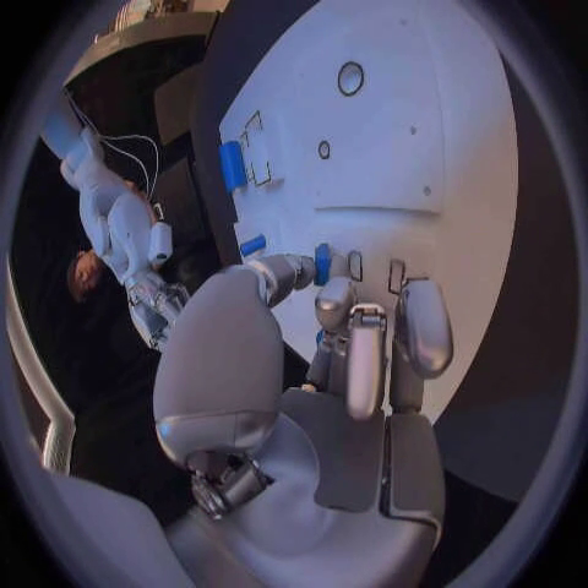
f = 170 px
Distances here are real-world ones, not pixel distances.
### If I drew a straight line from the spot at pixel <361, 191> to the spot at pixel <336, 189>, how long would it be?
~2.4 centimetres.

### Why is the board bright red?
It isn't red; it's white.

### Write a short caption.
A robot hand working at a white board with blue pieces.

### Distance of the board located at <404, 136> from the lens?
~7.1 centimetres.

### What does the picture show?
A metallic robot hand holds a small blue object over a white board with holes and slots, with another robot arm and part of a person off to the left.

